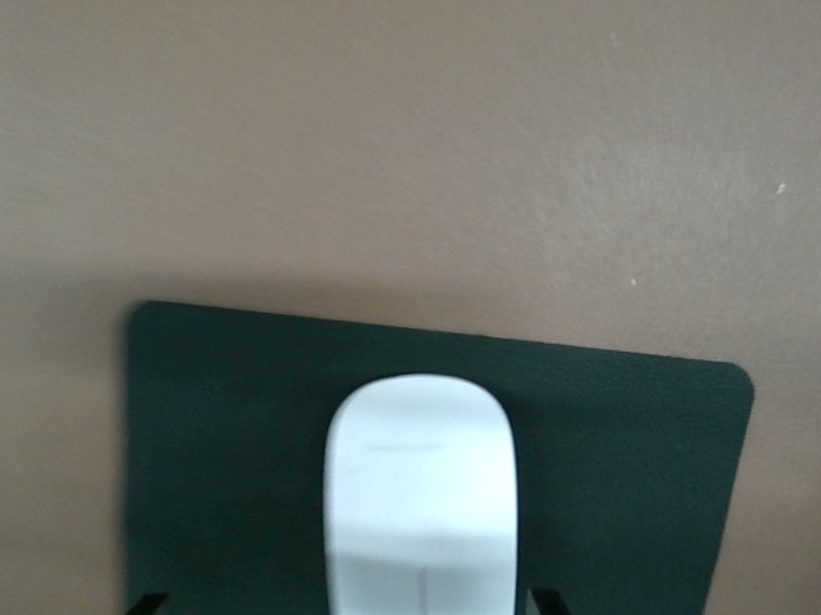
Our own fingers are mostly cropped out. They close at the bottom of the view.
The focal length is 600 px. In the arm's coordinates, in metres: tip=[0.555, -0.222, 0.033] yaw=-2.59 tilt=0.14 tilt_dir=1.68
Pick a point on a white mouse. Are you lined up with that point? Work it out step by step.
White mouse: at (421, 523)
Where the gripper would land: (362, 562)
Offset right in the picture ≈ 0.019 m
Offset up in the picture ≈ 0.013 m
Picture right, in the arm's axes = (cos(yaw), sin(yaw)) = (cos(-2.59), sin(-2.59)) = (-0.852, -0.524)
Picture up, in the arm's axes = (-sin(yaw), cos(yaw)) = (0.524, -0.852)
Move = offset right × picture right + offset up × picture up = 0.019 × (-0.852, -0.524) + 0.013 × (0.524, -0.852) = (-0.009, -0.021) m
Goal = tip + move = (0.555, -0.222) + (-0.009, -0.021) = (0.546, -0.243) m
Length of the move = √((-0.009)² + (-0.021)²) = 0.023 m
Lined up (within 0.02 m)? 0.023 ≥ 0.02, so no
